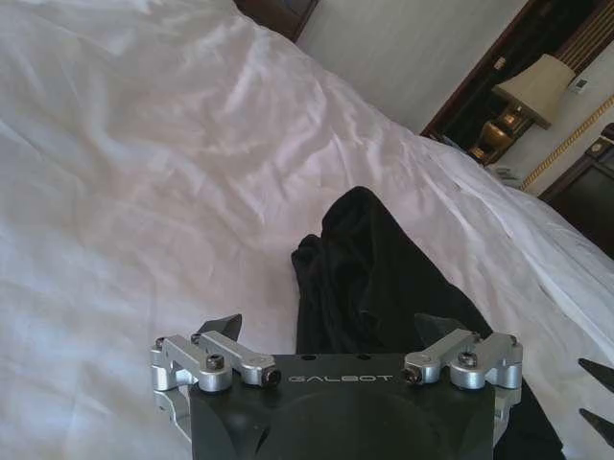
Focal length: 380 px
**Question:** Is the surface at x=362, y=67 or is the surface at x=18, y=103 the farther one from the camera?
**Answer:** The surface at x=362, y=67

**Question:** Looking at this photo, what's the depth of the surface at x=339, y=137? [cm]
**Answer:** About 78.9 centimetres

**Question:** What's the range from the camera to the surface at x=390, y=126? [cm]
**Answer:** About 151.6 centimetres

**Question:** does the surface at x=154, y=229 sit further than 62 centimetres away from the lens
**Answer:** No

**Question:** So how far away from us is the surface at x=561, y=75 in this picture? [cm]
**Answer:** About 221.7 centimetres

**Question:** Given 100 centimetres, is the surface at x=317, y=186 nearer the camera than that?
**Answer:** Yes

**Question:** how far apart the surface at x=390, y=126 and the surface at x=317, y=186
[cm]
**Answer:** About 109.9 centimetres

